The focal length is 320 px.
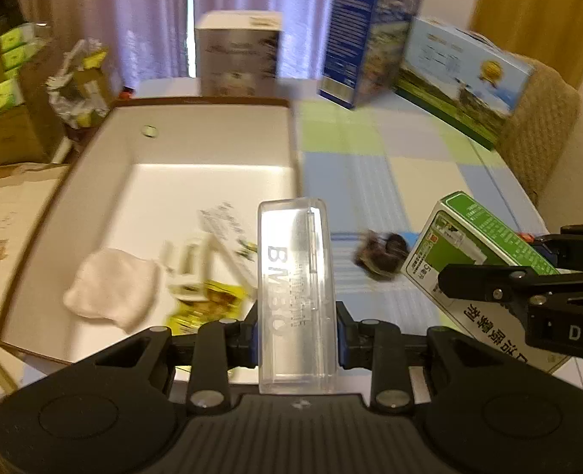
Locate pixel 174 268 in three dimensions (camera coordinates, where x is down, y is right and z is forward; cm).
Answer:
(3.1, -11.8, 30.3)

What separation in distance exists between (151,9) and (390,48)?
4.082 feet

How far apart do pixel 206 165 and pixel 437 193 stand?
14.41 inches

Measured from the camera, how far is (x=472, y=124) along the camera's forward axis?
57.2 centimetres

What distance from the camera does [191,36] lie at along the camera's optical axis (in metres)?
1.222

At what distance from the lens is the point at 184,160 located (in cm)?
44.6

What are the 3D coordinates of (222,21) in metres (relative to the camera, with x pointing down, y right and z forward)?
(-0.334, -0.110, 0.403)

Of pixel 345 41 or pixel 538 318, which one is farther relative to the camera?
pixel 345 41

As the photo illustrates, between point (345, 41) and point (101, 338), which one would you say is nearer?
point (101, 338)

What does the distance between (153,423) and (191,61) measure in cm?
163.6

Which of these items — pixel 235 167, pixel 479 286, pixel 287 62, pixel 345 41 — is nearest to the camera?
pixel 479 286

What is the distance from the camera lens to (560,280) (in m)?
0.088

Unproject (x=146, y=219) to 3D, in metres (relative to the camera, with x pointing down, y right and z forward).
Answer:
(-0.023, -0.190, 0.384)

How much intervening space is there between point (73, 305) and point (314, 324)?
0.891 ft

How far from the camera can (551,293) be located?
0.090 metres

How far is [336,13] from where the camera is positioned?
0.474 metres

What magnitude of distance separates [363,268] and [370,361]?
0.928ft

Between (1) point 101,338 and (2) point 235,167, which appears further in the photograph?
(2) point 235,167

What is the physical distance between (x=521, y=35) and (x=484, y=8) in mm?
146

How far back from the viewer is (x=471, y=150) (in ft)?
1.846

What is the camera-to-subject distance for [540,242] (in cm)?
13.7

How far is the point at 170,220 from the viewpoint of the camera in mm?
387

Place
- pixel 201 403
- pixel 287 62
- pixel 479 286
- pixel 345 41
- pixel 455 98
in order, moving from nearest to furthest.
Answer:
pixel 201 403, pixel 479 286, pixel 345 41, pixel 455 98, pixel 287 62
